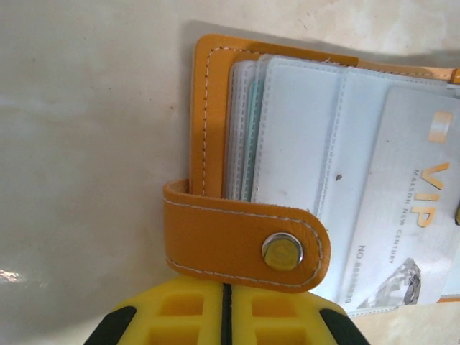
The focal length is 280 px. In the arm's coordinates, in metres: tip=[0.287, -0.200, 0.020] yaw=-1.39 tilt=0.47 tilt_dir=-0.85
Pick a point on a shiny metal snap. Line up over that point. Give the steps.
Shiny metal snap: pixel (282, 249)
Going straight down, the gripper lands at: (218, 265)
Offset right in the picture ≈ 0.002 m
Offset up in the picture ≈ 0.023 m
Picture right, in the arm's axes = (cos(yaw), sin(yaw)) = (cos(-1.39), sin(-1.39)) = (0.180, -0.984)
Picture up, in the arm's axes = (-sin(yaw), cos(yaw)) = (0.984, 0.180)
Move = offset right × picture right + offset up × picture up = 0.002 × (0.180, -0.984) + 0.023 × (0.984, 0.180) = (0.023, 0.002) m
Goal = tip + move = (0.287, -0.200) + (0.023, 0.002) = (0.310, -0.198) m
Distance to move = √(0.023² + 0.002²) = 0.023 m
Lined up before moving (within 0.02 m)? 0.023 ≥ 0.02, so no
